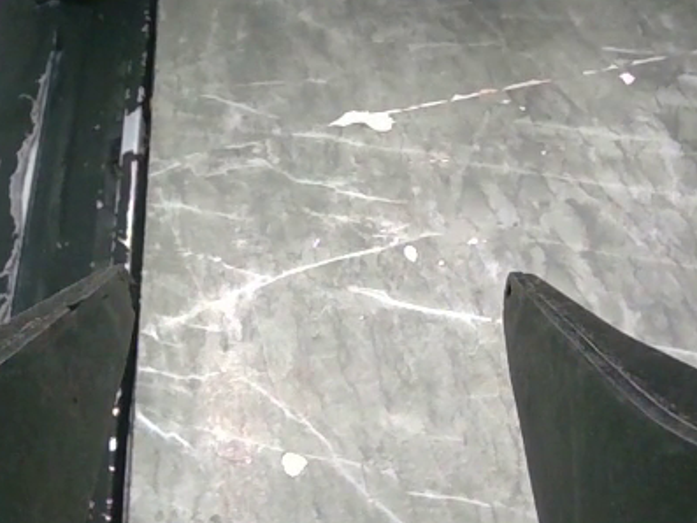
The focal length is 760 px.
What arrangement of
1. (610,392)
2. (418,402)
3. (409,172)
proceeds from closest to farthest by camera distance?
(610,392) < (418,402) < (409,172)

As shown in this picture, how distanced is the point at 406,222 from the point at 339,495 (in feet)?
0.42

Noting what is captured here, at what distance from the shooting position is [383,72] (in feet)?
1.34

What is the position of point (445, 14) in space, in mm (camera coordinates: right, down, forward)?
(54, -139, 419)

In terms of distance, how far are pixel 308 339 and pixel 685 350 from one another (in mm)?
159

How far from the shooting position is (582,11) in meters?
0.40

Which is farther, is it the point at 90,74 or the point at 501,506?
the point at 90,74

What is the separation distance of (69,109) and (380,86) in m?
0.19

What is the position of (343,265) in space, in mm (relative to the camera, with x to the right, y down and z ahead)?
(-3, 2, 361)

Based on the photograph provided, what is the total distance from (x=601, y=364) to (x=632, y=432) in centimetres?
1.4

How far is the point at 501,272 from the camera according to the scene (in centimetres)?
34.3

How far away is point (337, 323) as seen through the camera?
34.8 cm

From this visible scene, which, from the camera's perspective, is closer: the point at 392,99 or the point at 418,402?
the point at 418,402

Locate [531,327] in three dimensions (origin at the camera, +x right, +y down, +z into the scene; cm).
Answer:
(3.0, 1.1, 12.7)

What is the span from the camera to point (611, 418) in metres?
0.09

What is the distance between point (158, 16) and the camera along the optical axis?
470mm

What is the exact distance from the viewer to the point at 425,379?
329 mm

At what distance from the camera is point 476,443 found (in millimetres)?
313

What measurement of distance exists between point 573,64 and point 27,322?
0.34 m

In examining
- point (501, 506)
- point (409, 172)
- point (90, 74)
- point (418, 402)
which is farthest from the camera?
point (90, 74)

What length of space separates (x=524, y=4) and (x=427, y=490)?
26.2 centimetres

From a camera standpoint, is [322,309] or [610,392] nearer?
[610,392]

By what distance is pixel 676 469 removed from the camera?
2.90 inches
